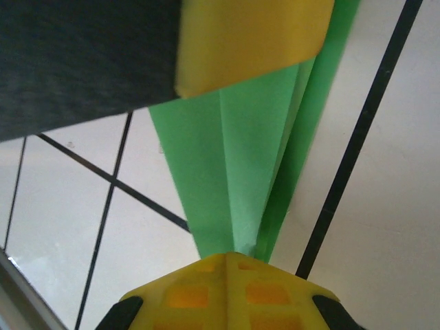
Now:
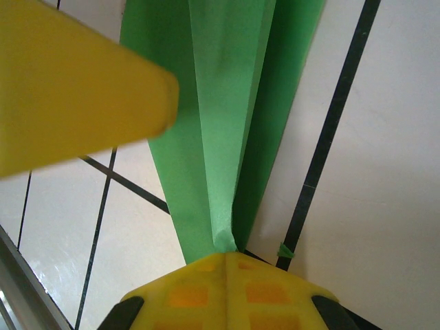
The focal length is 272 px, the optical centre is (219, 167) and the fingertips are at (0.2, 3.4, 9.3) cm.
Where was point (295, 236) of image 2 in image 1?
[312, 258]
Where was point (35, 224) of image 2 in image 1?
[23, 226]
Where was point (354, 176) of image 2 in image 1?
[371, 205]
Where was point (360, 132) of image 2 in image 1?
[379, 165]
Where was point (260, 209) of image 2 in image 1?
[280, 230]
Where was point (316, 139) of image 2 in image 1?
[336, 167]
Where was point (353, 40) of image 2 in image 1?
[375, 78]
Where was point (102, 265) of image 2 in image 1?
[104, 273]
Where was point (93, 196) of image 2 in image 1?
[94, 203]
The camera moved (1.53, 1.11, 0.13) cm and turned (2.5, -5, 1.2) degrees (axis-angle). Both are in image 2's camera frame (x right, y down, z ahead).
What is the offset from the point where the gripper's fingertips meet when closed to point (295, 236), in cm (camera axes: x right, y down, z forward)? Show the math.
In image 1: (312, 258)
Lens distortion: small
Without the rotation = (312, 258) rotated by (-2.5, 5, -1.2) degrees = (343, 273)
Parallax in x = 343 − 295 = 48 px
Pixels from centre = 343 − 219 = 124 px
Depth = (focal length × move right − pixels from centre × move ahead) ÷ parallax = (272 × 1.53 − 124 × 0.13) ÷ 48 = (416.16 − 16.12) ÷ 48 = 400.04 ÷ 48 = 8.3 cm
Right of the camera = (x − centre x) × depth ÷ focal length = (295 − 219) × 8.3 ÷ 272 = 2.3 cm
Down from the camera = (y − centre y) × depth ÷ focal length = (236 − 167) × 8.3 ÷ 272 = 2.1 cm
Offset = (right, down, depth) − fingertips = (2.3, 2.1, 8.3) − (0.2, 3.4, 9.3) = (2.1, -1.3, -1.0) cm
Would the fingertips close on that exact spot? maybe
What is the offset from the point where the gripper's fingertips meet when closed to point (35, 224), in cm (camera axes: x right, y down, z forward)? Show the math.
In image 1: (23, 226)
Lens distortion: small
Without the rotation = (23, 226) rotated by (-2.5, 5, -1.2) degrees = (57, 239)
Parallax in x = 57 − 35 = 22 px
Pixels from centre = 57 − 219 = -162 px
Depth = (focal length × move right − pixels from centre × move ahead) ÷ parallax = (272 × 1.53 − (-162) × 0.13) ÷ 22 = (416.16 − (-21.06)) ÷ 22 = 437.22 ÷ 22 = 19.9 cm
Right of the camera = (x − centre x) × depth ÷ focal length = (35 − 219) × 19.9 ÷ 272 = -13.5 cm
Down from the camera = (y − centre y) × depth ÷ focal length = (224 − 167) × 19.9 ÷ 272 = 4.2 cm
Offset = (right, down, depth) − fingertips = (-13.5, 4.2, 19.9) − (0.2, 3.4, 9.3) = (-13.7, 0.8, 10.6) cm
Would the fingertips close on that exact spot? no
